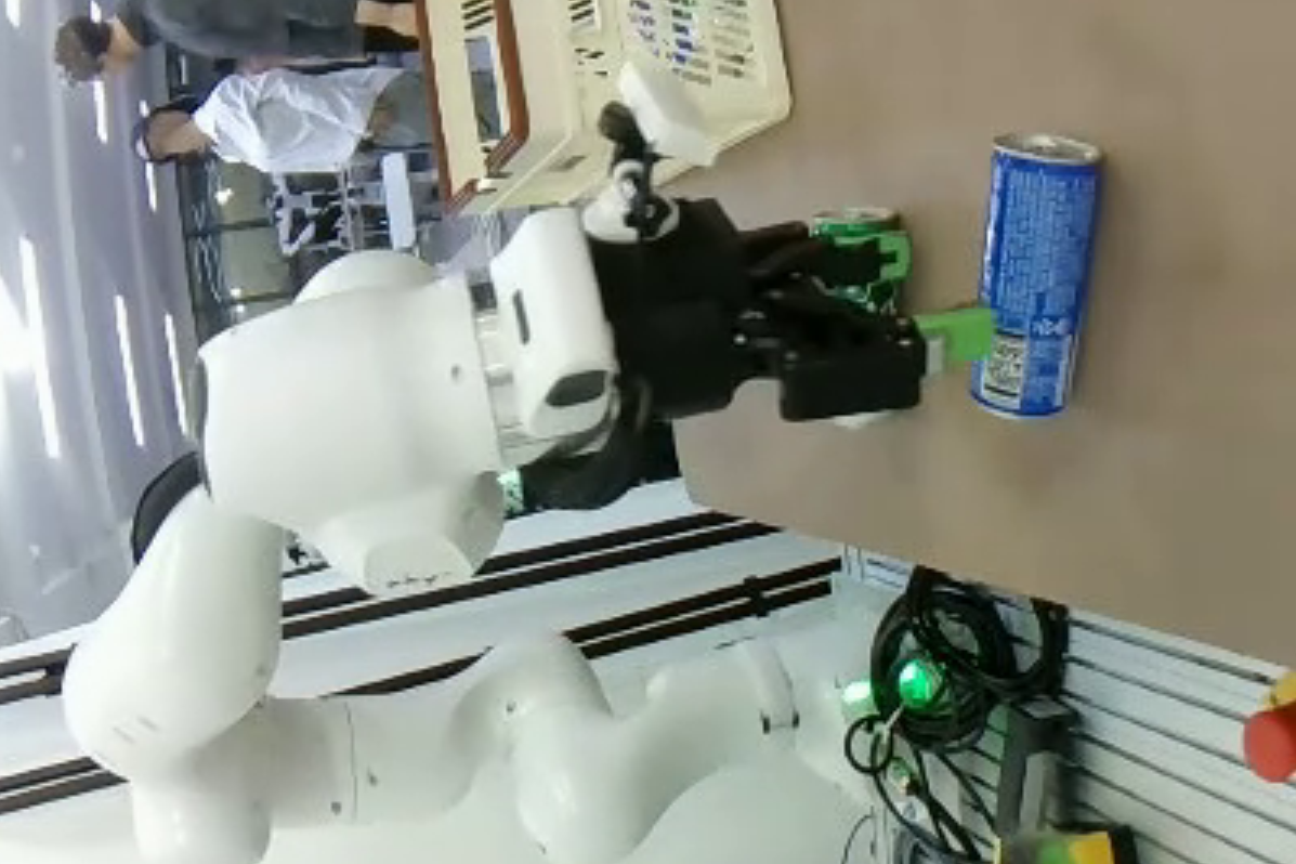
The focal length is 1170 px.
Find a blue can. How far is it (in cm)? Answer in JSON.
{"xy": [1047, 177], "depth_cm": 50.0}
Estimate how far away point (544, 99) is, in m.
0.735
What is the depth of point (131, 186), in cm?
591.0
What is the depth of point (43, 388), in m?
4.604
